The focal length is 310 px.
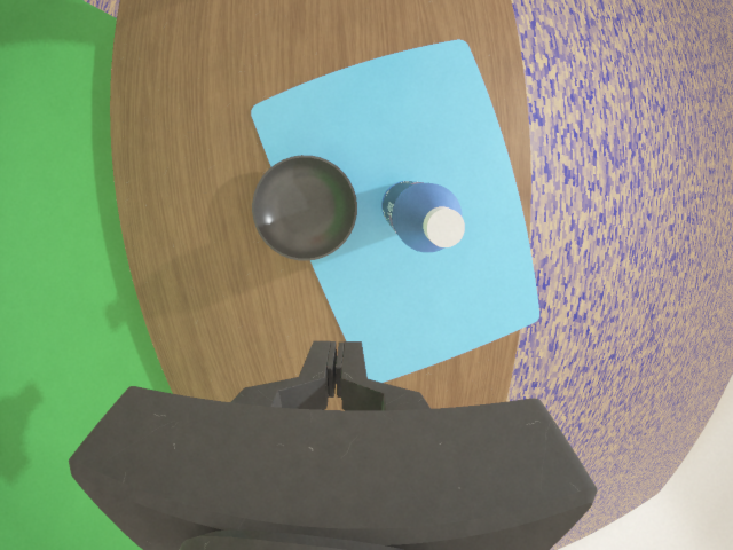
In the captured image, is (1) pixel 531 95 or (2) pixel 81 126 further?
(1) pixel 531 95

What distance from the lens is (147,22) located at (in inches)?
11.02

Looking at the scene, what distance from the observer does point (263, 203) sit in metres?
0.368

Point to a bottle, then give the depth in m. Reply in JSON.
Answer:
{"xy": [416, 212], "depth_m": 0.253}

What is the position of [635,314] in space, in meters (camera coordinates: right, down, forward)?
(1.505, 0.221, 1.281)

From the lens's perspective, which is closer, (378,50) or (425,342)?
(378,50)

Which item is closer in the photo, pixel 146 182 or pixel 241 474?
pixel 241 474

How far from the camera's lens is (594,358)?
1344mm

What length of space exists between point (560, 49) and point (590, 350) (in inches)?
57.16

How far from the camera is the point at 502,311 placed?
0.450 meters

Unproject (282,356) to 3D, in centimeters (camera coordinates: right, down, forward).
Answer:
(-13.0, 12.6, 45.9)

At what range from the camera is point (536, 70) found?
0.906m

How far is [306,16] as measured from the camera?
1.011ft

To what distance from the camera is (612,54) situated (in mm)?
858

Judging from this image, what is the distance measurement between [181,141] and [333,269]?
284 millimetres

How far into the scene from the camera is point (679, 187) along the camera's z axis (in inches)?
41.80

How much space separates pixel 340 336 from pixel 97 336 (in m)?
0.414

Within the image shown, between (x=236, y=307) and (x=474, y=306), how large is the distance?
35.3 centimetres

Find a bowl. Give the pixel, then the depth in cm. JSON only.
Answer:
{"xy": [305, 207], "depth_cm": 38.5}
